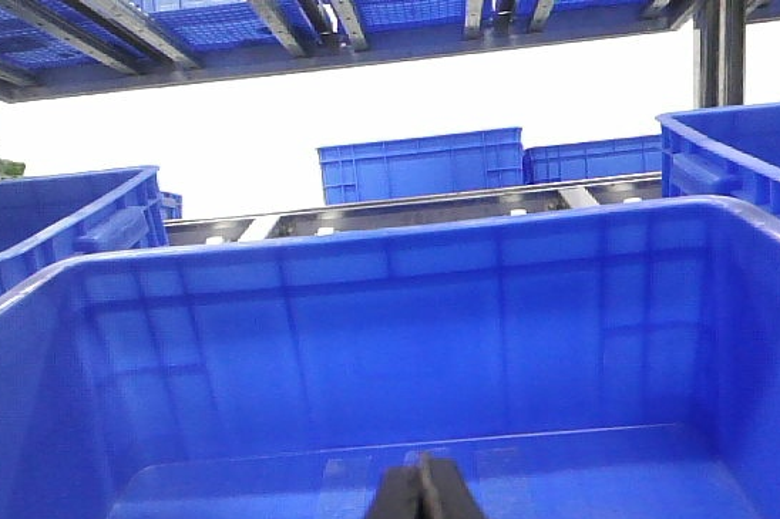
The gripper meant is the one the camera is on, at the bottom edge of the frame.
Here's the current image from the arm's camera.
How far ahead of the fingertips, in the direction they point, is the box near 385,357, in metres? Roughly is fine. Moving straight along its axis, the tool tip reaches the level of the box near 385,357 after 0.34 metres.
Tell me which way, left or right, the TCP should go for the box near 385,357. Compared with the jaws, the box near 385,357 is off to the left.
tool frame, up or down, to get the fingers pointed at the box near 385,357 To aim directly at the box near 385,357, the end effector must shift, in its own frame, down.
